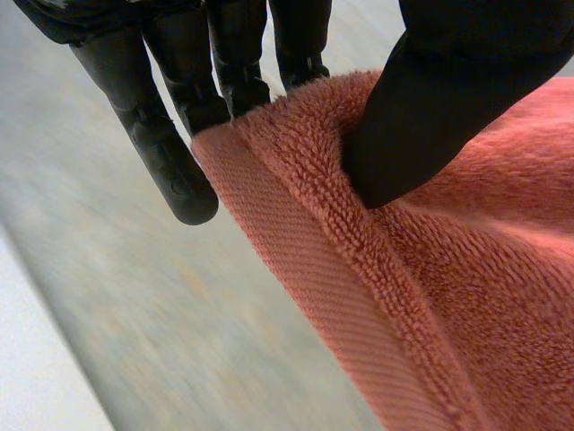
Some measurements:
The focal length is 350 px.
- deeper of the point at [148, 366] and the point at [109, 148]: point at [109, 148]
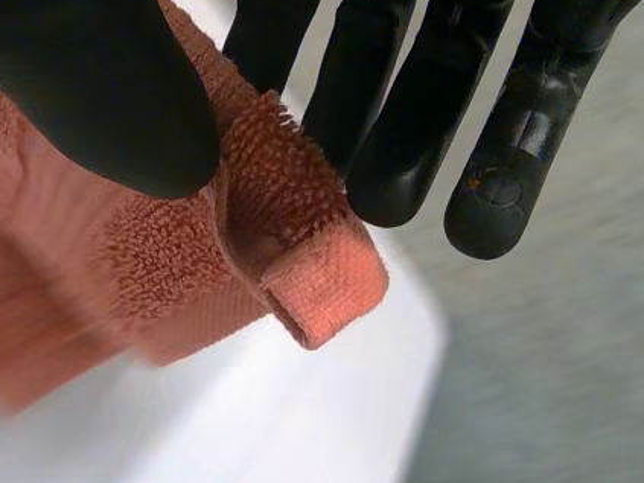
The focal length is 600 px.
- deeper of the point at [454, 287] and the point at [582, 148]: point at [454, 287]
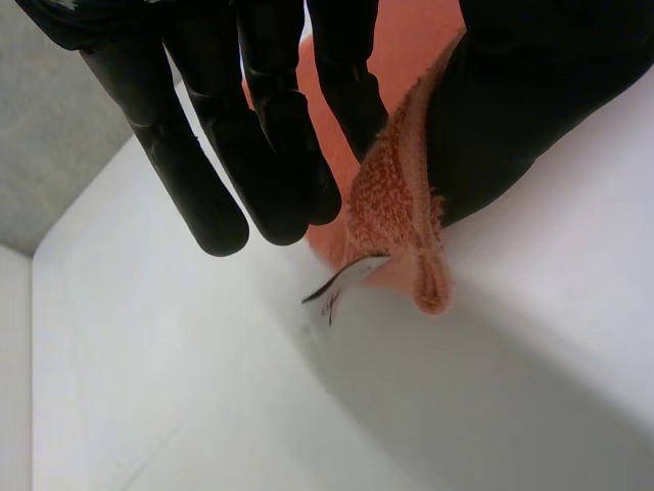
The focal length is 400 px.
- deeper of the point at [61, 337] and the point at [589, 259]: point at [61, 337]
